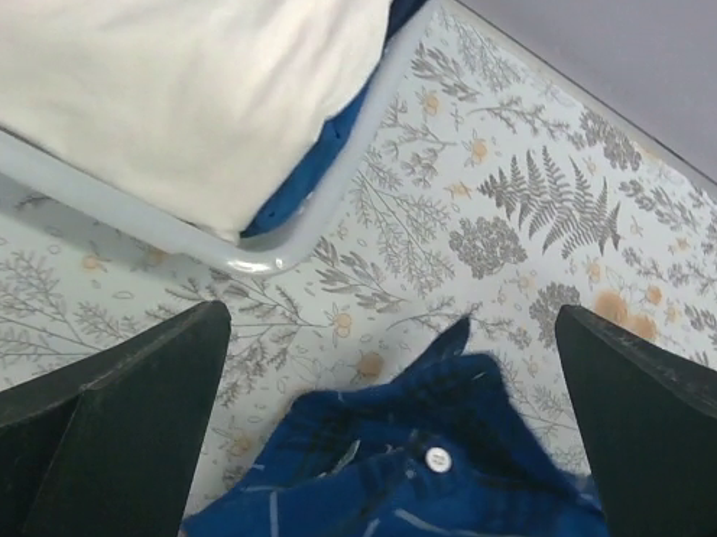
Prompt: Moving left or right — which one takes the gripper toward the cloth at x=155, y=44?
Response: left

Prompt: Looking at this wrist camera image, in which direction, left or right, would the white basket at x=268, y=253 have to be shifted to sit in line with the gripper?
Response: right

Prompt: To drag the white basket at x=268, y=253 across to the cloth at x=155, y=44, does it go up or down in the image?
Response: up

